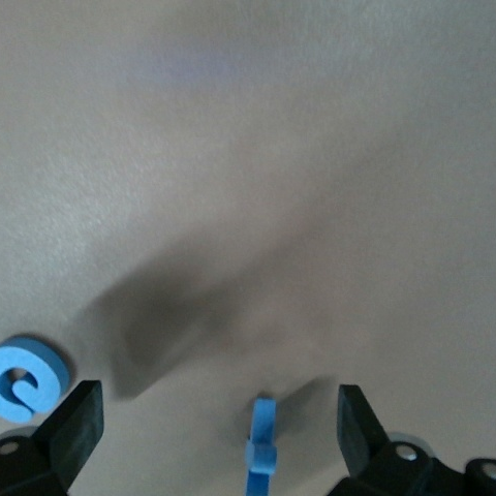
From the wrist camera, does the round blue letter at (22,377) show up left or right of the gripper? The round blue letter at (22,377)? left.
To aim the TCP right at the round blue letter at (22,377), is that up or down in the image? Up, in the camera frame.
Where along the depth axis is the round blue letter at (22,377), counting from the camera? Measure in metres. Estimated at 0.15 m.
